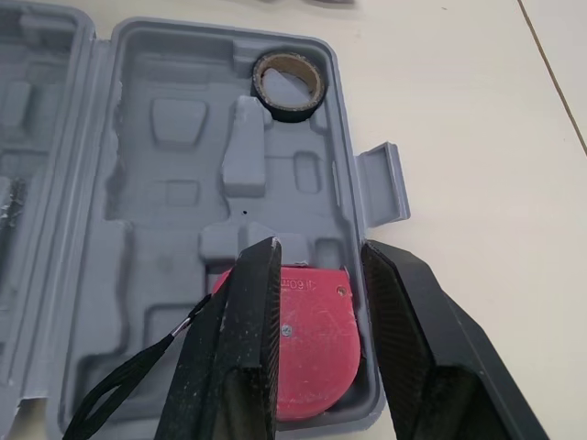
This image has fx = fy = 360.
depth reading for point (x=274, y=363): 0.071 meters
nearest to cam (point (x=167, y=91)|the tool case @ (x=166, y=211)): The tool case @ (x=166, y=211)
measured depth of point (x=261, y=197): 0.175 meters
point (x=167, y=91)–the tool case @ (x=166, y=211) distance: 0.071 meters
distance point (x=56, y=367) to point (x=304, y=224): 0.113 meters
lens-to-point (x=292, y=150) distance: 0.190 meters
